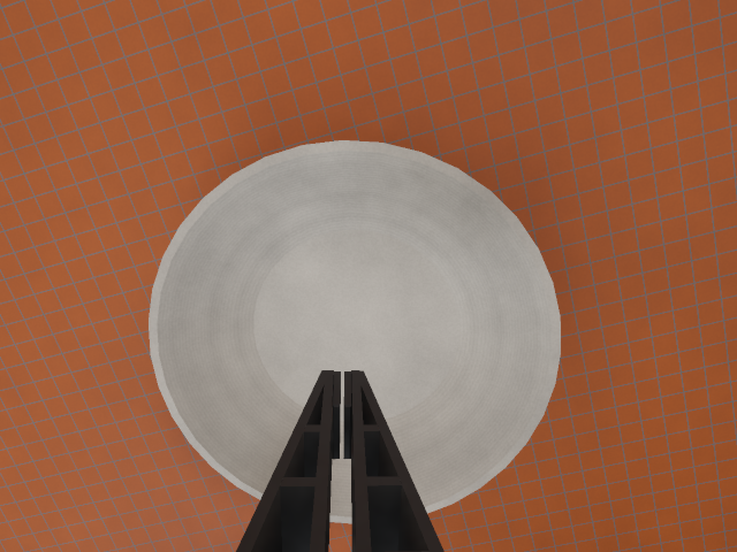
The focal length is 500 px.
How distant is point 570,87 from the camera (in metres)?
0.167

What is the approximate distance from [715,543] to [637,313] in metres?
0.114

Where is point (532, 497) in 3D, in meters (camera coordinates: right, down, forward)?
(0.070, 0.094, 0.210)

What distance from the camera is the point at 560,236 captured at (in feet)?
0.590

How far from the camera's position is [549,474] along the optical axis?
20.6cm

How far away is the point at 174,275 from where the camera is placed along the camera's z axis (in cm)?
16.7

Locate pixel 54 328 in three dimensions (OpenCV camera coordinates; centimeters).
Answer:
(-12.6, 2.1, 19.9)

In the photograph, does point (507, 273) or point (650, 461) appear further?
point (650, 461)

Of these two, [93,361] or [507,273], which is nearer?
[507,273]

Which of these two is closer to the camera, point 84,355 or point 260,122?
point 260,122

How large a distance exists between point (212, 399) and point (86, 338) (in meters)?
0.061

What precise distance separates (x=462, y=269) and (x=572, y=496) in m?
0.113

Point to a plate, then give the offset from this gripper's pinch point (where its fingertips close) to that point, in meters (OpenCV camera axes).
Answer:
(356, 298), offset (0.003, -0.027, 0.041)

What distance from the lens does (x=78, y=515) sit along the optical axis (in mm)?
223

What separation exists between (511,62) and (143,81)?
0.126 metres

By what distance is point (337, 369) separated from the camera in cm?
19.4

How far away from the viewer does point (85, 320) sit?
7.77 inches

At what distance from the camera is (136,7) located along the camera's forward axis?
6.54 inches
